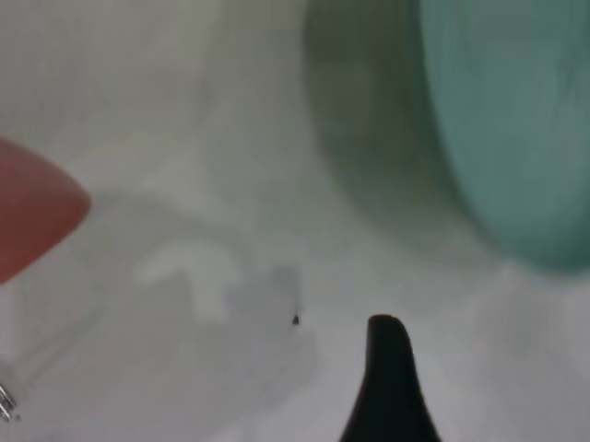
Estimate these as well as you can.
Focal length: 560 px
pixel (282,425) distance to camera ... 27 cm
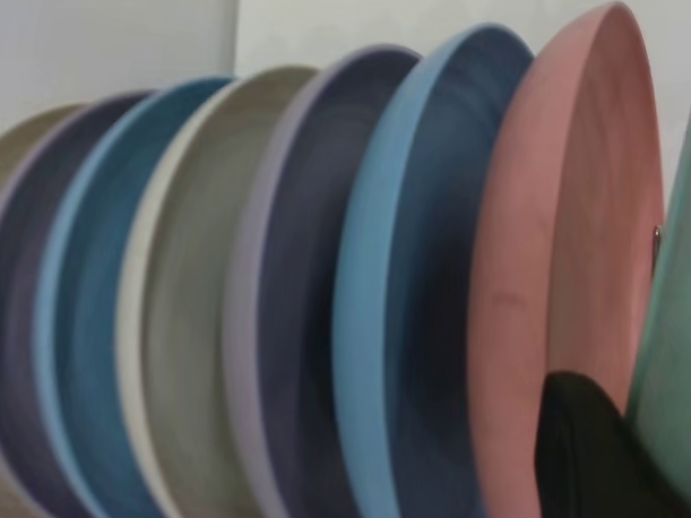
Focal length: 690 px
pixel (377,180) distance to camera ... 18 cm
